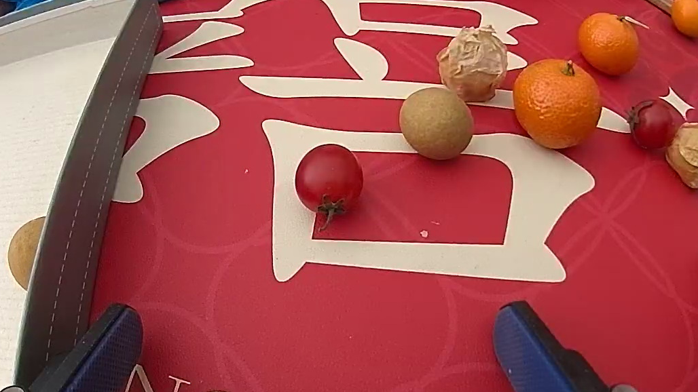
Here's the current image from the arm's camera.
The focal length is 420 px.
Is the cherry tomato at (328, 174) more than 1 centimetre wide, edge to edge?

Yes

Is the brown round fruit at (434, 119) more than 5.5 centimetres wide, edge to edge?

No

